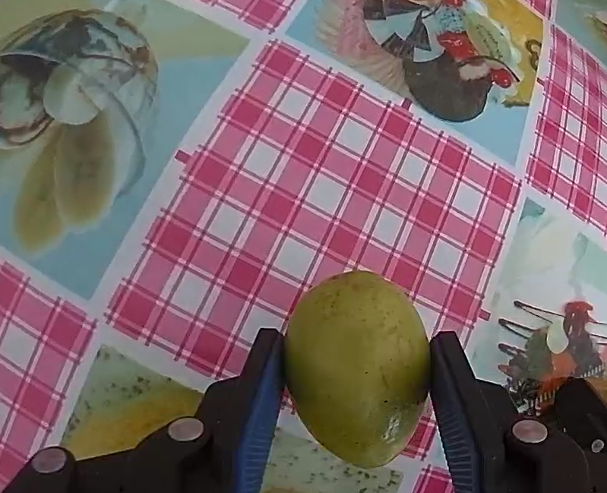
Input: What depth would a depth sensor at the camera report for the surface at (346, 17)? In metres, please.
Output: About 0.183 m
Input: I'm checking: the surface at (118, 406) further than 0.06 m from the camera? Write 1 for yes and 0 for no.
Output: 1
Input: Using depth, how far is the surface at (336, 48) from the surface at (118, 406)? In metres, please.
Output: About 0.157 m
